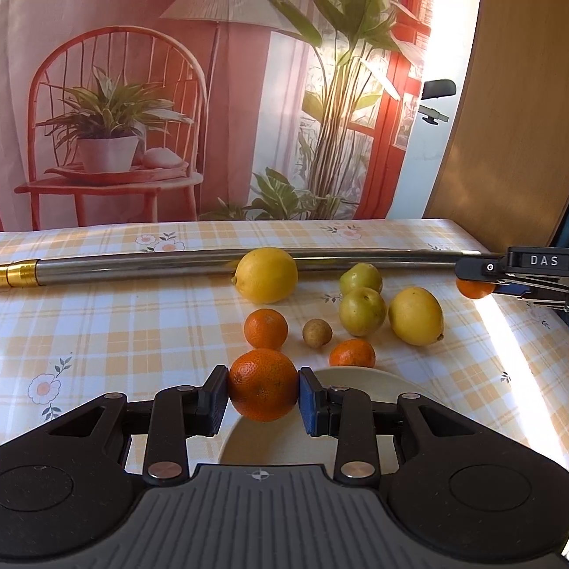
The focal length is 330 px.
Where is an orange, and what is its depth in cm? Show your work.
Location: (263, 378)
Endpoints: (263, 348), (263, 421)
Size in pixels = 421 - 348 = 73 px
Real size ~ 3.3 cm
Distance from the camera = focal length * real size / size in pixels = 330 * 3.3 / 73 = 14.9 cm
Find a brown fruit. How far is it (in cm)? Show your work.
Location: (316, 332)
Endpoints: (304, 340), (329, 325)
Size in pixels = sqrt((329 - 304)**2 + (340 - 325)**2) = 29 px
Real size ~ 2.7 cm
Distance from the camera = focal length * real size / size in pixels = 330 * 2.7 / 29 = 30.7 cm
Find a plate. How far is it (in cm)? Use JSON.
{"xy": [280, 441], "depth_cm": 21.4}
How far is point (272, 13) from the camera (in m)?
0.477
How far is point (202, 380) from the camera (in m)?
0.255
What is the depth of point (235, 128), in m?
0.647
